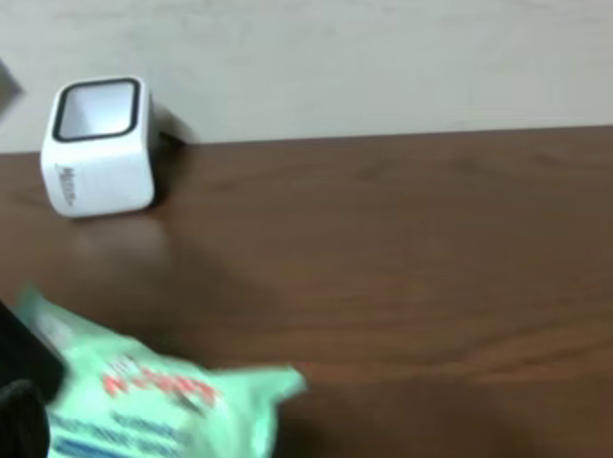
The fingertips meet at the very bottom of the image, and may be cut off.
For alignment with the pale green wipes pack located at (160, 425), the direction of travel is left.
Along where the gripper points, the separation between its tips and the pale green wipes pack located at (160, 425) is 3 in.
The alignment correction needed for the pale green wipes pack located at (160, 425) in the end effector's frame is 2 in left and 3 in down.
